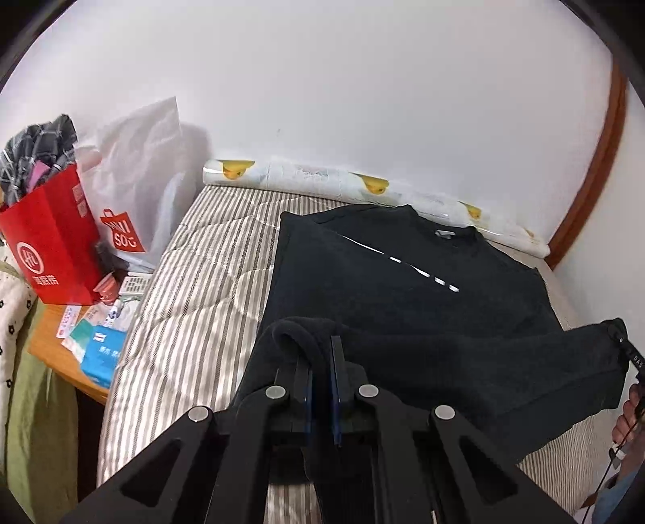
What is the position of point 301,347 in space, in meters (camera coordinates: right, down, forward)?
(-0.007, 0.030, 0.105)

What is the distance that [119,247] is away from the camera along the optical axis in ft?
1.133

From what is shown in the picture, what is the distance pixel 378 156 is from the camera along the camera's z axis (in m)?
0.395

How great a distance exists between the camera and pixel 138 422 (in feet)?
0.429

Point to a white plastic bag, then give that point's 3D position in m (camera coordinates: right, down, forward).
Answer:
(137, 181), at (-0.274, -0.147, 0.279)

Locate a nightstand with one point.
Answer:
(53,347)

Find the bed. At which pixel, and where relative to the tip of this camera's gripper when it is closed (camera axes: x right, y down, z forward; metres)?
(194,282), offset (-0.129, -0.031, 0.105)

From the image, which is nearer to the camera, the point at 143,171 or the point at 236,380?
the point at 236,380

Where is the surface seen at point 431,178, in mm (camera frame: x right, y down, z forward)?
(220, -196, 419)

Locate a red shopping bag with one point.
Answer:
(53,242)

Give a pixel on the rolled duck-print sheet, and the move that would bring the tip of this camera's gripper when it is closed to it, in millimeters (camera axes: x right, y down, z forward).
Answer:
(363, 186), offset (75, -189, 256)

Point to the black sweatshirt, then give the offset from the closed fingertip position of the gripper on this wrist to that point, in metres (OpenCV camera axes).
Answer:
[403, 290], offset (0.093, -0.022, 0.128)

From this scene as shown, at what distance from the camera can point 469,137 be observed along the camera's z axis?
0.351 m

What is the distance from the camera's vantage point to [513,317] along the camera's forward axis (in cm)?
26.1

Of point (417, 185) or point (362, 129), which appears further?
point (417, 185)

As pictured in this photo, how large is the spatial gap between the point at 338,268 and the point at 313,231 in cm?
6.2

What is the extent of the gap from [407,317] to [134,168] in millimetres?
416

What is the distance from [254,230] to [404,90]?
336 mm

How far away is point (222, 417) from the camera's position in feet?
0.223

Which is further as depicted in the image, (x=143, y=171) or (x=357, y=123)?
(x=357, y=123)

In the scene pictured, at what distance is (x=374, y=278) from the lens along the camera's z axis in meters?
0.259

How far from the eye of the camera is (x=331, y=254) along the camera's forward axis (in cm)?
26.5
